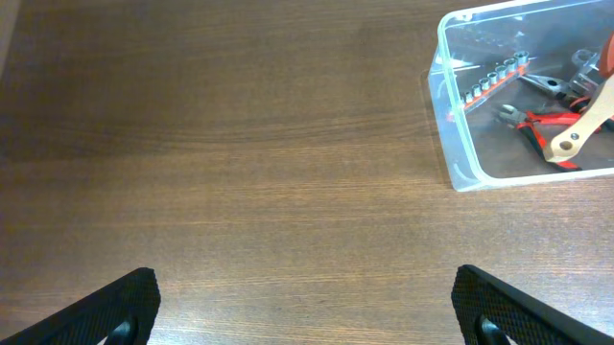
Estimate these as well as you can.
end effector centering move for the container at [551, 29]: right by 10.7in / up by 2.6in
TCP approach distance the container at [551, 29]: 12.3in
